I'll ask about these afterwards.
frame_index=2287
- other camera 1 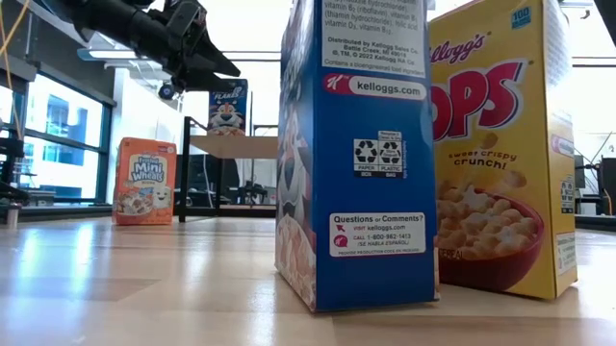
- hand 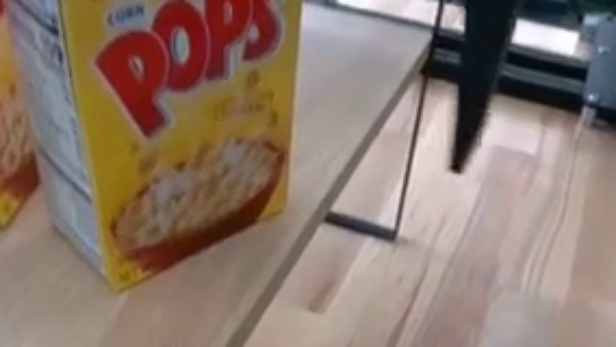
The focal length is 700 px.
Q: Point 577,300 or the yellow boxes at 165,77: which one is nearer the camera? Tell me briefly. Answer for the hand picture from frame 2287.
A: Going with the yellow boxes at 165,77.
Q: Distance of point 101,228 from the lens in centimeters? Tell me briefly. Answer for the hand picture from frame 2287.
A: Point 101,228 sits about 20.5 cm away.
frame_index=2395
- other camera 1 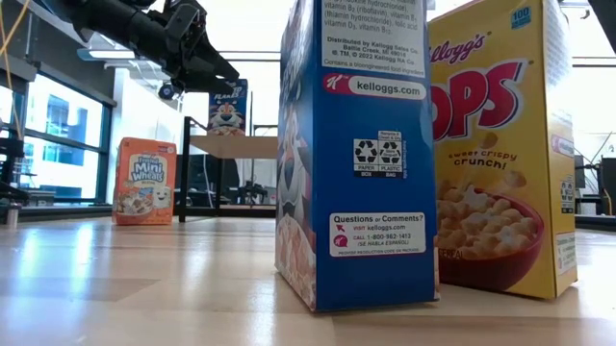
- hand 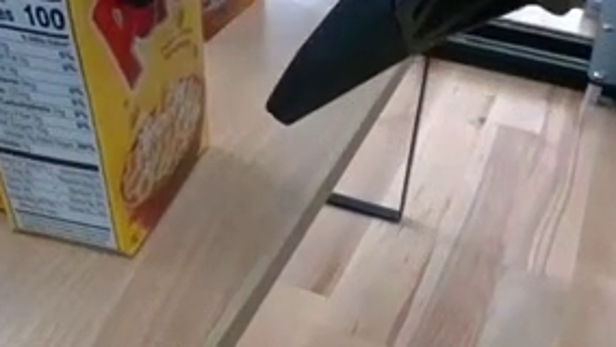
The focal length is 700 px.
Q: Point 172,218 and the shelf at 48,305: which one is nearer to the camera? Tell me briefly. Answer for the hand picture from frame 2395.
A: The shelf at 48,305 is nearer.
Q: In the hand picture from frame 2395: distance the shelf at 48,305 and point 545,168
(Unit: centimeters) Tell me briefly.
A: About 42.4 cm, straight-line.
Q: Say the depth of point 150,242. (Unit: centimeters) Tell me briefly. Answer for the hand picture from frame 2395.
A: It's 23.0 cm away.
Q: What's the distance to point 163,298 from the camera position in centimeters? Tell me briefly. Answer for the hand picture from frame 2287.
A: It's 21.7 cm away.
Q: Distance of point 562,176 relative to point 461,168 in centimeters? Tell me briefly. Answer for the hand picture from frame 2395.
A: They're about 7.7 cm apart.
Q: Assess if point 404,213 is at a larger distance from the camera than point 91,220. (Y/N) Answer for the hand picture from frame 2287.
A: Y
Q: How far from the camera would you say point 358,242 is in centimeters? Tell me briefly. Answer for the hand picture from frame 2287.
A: It's about 47.5 cm away.
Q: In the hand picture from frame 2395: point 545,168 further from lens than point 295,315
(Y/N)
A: Y
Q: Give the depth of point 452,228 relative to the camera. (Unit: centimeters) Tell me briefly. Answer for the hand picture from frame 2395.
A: Estimated at 47.4 cm.
